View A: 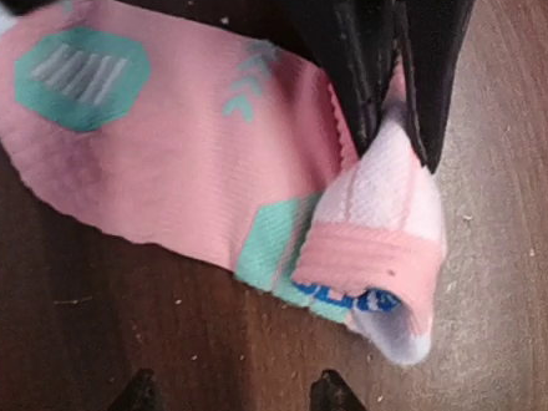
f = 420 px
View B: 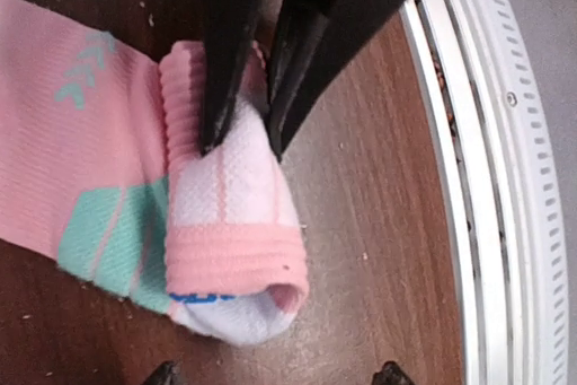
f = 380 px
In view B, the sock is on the left.
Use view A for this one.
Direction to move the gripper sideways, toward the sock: left.
